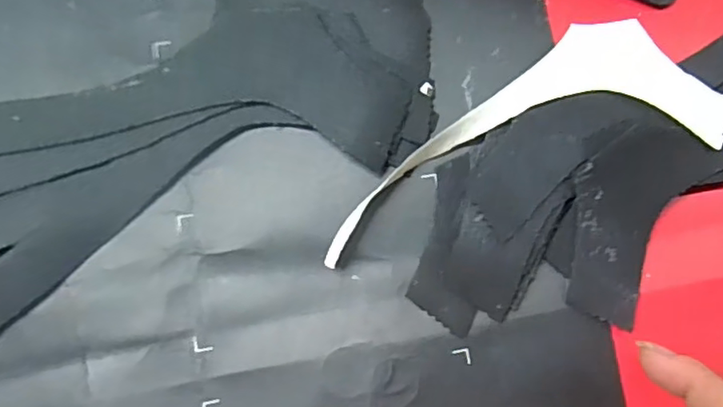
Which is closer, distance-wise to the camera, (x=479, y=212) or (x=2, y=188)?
(x=479, y=212)

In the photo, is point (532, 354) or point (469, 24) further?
point (469, 24)

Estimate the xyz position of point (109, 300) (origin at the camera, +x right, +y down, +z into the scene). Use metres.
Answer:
(-0.090, 0.037, 0.249)

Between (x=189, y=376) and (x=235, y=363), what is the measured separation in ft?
0.05

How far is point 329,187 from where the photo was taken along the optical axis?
0.25m

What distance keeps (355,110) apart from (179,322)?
4.11 inches

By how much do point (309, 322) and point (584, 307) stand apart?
0.11 metres

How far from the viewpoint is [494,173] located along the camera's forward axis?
0.749 ft

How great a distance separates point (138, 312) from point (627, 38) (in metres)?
0.22

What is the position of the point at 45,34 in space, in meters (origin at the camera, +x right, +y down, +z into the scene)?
(-0.118, -0.065, 0.268)

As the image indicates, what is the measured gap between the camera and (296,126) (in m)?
0.25

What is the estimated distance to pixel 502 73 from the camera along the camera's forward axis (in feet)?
0.81

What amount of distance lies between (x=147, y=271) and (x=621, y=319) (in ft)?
0.61

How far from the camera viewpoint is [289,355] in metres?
0.24

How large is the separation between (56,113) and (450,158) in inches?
5.73

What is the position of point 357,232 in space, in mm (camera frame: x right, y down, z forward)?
(0, 12, 243)

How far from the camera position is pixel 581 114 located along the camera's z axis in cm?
22.8

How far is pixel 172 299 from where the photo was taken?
0.816 ft

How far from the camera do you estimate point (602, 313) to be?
8.84 inches

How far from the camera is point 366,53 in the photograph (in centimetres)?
24.4
